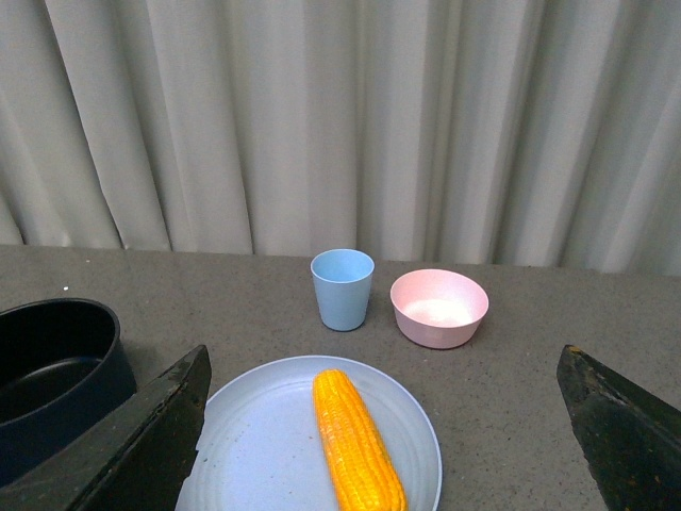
Question: so is the plate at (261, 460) left of the tool tip or what
Answer: Yes.

Question: Before grasping, in my camera's picture, do I need to go up or down to point straight at the yellow-orange corn cob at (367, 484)?
Answer: Down.

Question: Is the gripper going to be short of the plate even after moving 10 cm in the direction it points?
Answer: Yes.

